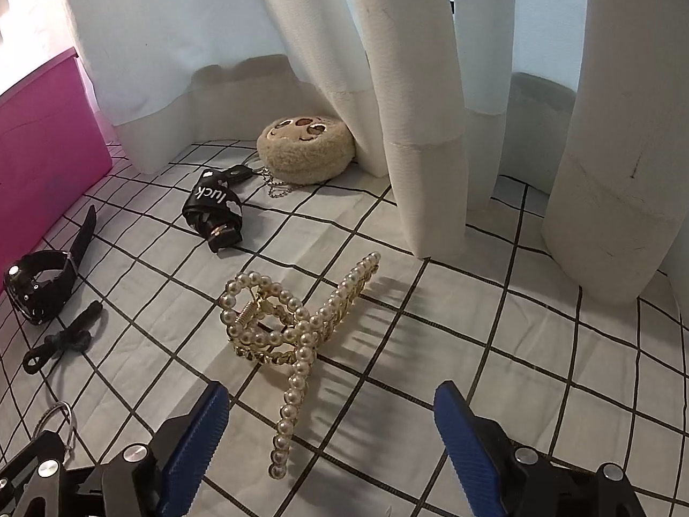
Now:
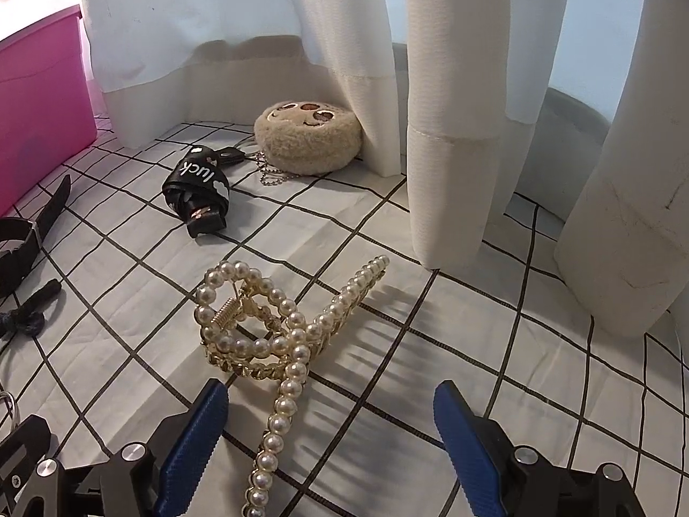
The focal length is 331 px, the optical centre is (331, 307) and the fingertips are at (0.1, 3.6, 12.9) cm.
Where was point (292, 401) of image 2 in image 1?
[302, 377]
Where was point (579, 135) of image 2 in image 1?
[555, 115]
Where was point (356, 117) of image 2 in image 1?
[346, 127]
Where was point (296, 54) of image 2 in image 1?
[286, 71]
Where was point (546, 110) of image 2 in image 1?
[519, 97]
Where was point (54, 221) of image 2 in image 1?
[86, 248]
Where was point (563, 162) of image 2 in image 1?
[544, 142]
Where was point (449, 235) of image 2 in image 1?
[433, 228]
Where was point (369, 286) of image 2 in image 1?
[364, 280]
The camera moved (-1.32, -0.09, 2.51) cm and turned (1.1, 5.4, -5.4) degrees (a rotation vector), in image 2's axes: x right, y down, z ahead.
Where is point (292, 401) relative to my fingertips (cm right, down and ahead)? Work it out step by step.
Same point in image 1: (302, 377)
Lens distortion: small
Without the rotation = (302, 377) rotated by (-1.1, -5.4, 5.4) degrees = (263, 380)
Disparity in x = 263 - 292 = -29 px
Pixels from centre = 263 - 331 = -68 px
Depth = (focal length * move right - pixels from centre * move ahead) / disparity = (331 * (-1.32) - (-68) * 2.51) / (-29) = (-436.92 - (-170.68)) / (-29) = -266.24 / (-29) = 9.2 cm
Right of the camera = (x - centre x) * depth / focal length = (292 - 331) * 9.2 / 331 = -1.1 cm
Down from the camera = (y - centre y) * depth / focal length = (401 - 307) * 9.2 / 331 = 2.6 cm
Offset = (right, down, depth) - fingertips = (-1.1, 2.6, 9.2) - (0.1, 3.6, 12.9) = (-1.2, -1.0, -3.7) cm
Between the fingers? no
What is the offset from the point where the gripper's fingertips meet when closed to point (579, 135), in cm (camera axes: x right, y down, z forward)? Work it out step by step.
Same point in image 1: (555, 115)
Lens distortion: too large to triangulate
Depth: about 14.5 cm
Right of the camera: about 15.8 cm
Down from the camera: about -11.0 cm
Offset = (right, down, depth) - fingertips = (15.8, -11.0, 14.5) - (0.1, 3.6, 12.9) = (15.7, -14.6, 1.6) cm
Between the fingers? no
